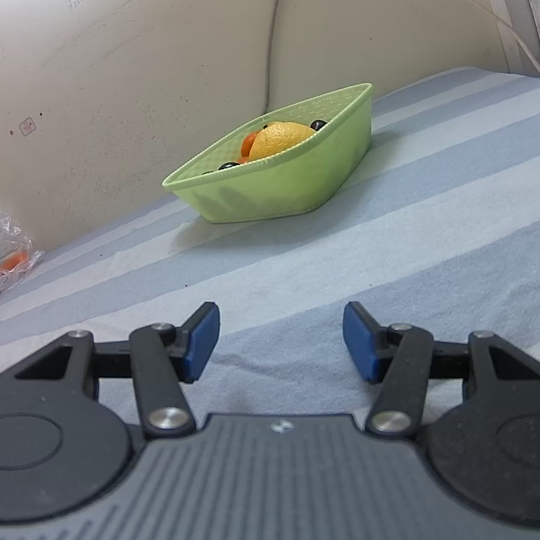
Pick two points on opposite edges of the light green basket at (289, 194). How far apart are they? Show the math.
Actual span ≈ 18.1 cm
Edge pixels: (179, 198), (371, 134)
Span in pixels = sqrt((371 - 179)^2 + (198 - 134)^2) = 202 px
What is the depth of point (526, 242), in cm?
15.3
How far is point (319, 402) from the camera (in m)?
0.140
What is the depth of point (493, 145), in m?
0.240
